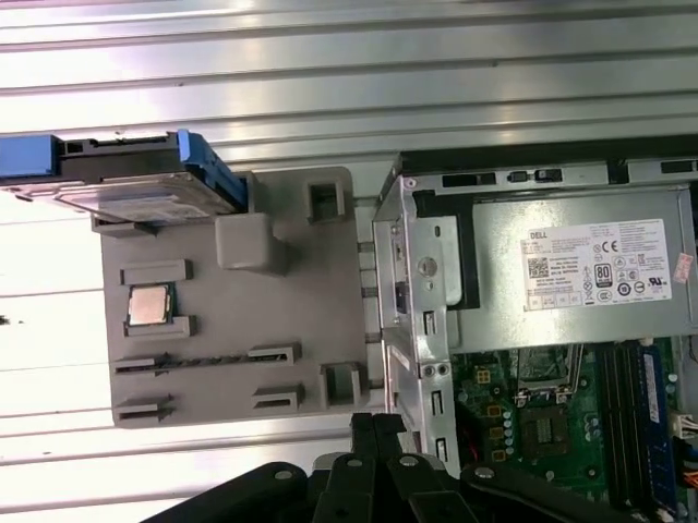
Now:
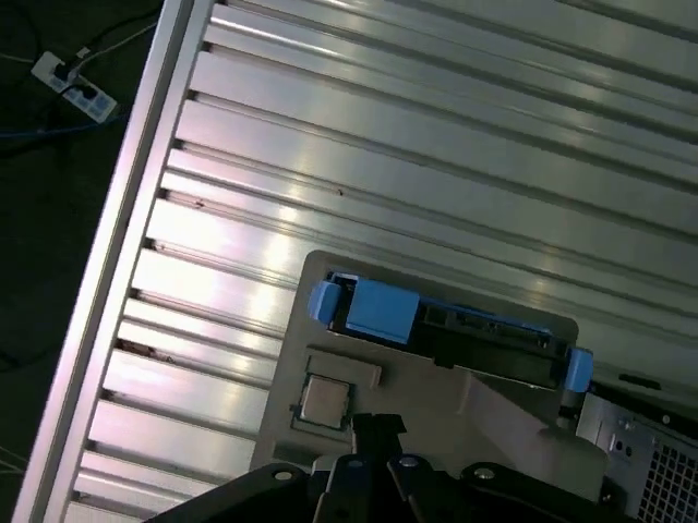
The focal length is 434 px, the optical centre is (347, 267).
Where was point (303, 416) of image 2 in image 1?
[133, 322]
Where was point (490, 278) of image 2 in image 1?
[262, 157]
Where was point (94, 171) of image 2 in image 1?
hidden
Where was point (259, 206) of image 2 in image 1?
hidden
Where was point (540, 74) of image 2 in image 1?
out of view
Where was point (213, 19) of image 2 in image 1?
out of view
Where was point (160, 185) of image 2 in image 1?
out of view
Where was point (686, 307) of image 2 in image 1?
[441, 123]
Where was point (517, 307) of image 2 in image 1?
[290, 172]
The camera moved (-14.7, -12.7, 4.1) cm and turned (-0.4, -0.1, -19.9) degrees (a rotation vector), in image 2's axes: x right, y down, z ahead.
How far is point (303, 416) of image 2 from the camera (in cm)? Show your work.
In image 1: (133, 322)
Lens distortion: small
With the camera's turn undone = (133, 322) rotated by (0.4, 0.1, 19.9) degrees = (129, 243)
Shift in x = 129 − 303 = -174 px
Pixels from centre = 129 − 347 = -218 px
Depth = (focal length × move right − pixels from centre × move ahead) ÷ shift = (434 × (-14.7) − (-218) × 4.1) ÷ (-174) = (-6379.8 − (-893.8)) ÷ (-174) = -5486 ÷ (-174) = 31.5 cm
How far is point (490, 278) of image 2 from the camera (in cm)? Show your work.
In image 1: (262, 157)
Lens distortion: small
With the camera's turn undone = (262, 157) rotated by (0.4, 0.1, 19.9) degrees = (306, 132)
Shift in x = 306 − 490 = -184 px
Pixels from centre = 306 − 347 = -41 px
Depth = (focal length × move right − pixels from centre × move ahead) ÷ shift = (434 × (-14.7) − (-41) × 4.1) ÷ (-184) = (-6379.8 − (-168.1)) ÷ (-184) = -6211.7 ÷ (-184) = 33.8 cm
